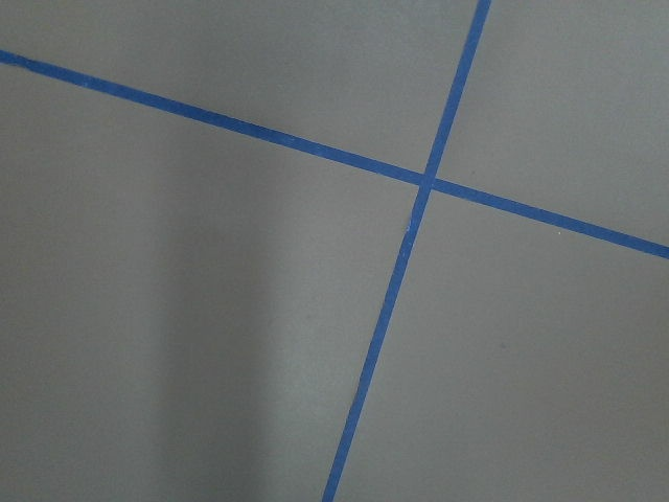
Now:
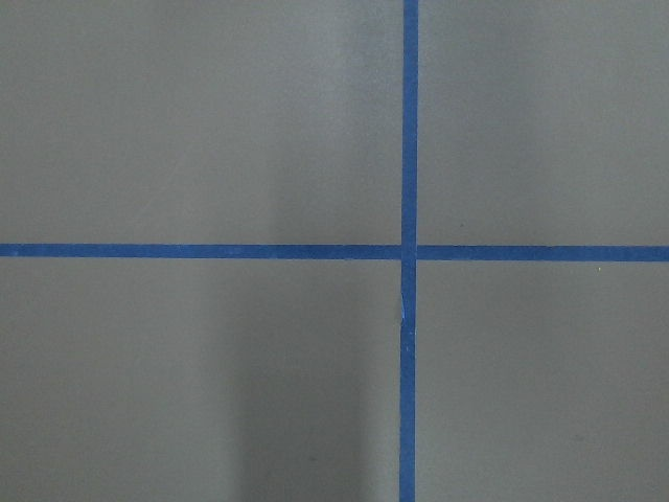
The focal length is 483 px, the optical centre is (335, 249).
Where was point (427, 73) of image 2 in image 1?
[486, 38]
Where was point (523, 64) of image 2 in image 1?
[562, 56]
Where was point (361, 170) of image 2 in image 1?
[409, 104]
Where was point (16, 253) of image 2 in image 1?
[85, 84]
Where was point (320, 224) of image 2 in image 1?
[364, 138]
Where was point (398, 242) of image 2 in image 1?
[422, 171]
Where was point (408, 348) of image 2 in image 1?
[404, 254]
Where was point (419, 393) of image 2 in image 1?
[402, 289]
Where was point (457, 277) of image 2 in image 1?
[457, 211]
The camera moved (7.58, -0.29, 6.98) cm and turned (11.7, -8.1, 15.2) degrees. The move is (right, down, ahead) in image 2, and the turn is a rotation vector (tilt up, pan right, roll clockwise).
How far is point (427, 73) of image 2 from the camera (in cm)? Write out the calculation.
Match in image 1: (486, 38)
Lens distortion: small
Without the rotation = (486, 38) rotated by (-11.7, 8.1, -15.2) degrees = (502, 100)
Shift in x = 502 - 427 = 75 px
Pixels from centre = 502 - 335 = 167 px
Depth = (focal length × move right - pixels from centre × move ahead) / shift = (483 × 7.58 - 167 × 6.98) / 75 = (3661.14 - 1165.66) / 75 = 2495.48 / 75 = 33.3 cm
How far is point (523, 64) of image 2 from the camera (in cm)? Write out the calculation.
Match in image 1: (562, 56)
Lens distortion: small
Without the rotation = (562, 56) rotated by (-11.7, 8.1, -15.2) degrees = (583, 93)
Shift in x = 583 - 523 = 60 px
Pixels from centre = 583 - 335 = 248 px
Depth = (focal length × move right - pixels from centre × move ahead) / shift = (483 × 7.58 - 248 × 6.98) / 60 = (3661.14 - 1731.04) / 60 = 1930.1 / 60 = 32.2 cm
